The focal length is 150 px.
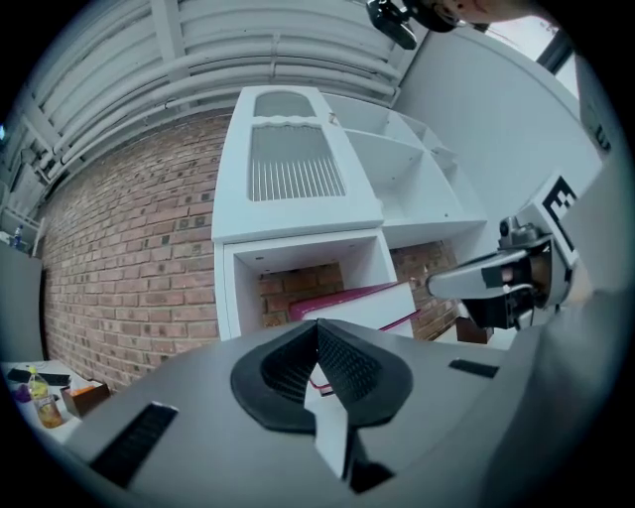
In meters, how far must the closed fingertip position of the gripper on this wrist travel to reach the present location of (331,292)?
0.429

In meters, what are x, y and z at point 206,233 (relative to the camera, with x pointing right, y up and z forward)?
(-0.410, 0.064, 0.489)

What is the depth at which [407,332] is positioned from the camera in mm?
187

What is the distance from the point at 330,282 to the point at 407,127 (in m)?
0.764

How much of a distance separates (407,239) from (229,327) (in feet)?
1.710

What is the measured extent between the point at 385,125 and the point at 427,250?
69.0 cm

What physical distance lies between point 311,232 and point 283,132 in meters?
0.269

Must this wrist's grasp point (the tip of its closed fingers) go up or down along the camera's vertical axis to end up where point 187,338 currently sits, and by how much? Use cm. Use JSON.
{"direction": "down", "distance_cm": 24.6}

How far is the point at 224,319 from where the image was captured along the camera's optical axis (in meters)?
0.181

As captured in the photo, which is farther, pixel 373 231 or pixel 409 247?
pixel 409 247

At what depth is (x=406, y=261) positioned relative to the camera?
629 mm

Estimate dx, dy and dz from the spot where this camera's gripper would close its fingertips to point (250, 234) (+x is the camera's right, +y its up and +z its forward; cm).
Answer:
(-10.6, 7.8, 10.4)

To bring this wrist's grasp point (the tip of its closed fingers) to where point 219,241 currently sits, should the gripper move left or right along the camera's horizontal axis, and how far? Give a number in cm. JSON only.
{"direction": "left", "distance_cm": 15.6}

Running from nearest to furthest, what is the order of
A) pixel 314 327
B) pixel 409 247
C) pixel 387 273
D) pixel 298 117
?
pixel 314 327 → pixel 387 273 → pixel 298 117 → pixel 409 247

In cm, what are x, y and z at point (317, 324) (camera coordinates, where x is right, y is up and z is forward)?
(0.1, -5.4, 10.2)

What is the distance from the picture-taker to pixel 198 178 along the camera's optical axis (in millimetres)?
550

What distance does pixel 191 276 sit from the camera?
43.6cm

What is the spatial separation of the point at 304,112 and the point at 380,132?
1.757ft

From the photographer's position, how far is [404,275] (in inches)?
23.87

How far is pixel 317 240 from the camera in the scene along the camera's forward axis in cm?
24.3

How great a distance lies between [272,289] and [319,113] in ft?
1.880

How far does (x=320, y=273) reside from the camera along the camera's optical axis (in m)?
0.537

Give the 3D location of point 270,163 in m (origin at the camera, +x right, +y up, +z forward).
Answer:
(-0.089, 0.173, 0.264)

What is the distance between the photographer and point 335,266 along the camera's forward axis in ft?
1.824

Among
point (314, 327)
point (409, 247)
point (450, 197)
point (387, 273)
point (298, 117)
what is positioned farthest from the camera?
point (409, 247)

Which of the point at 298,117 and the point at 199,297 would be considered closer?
the point at 298,117
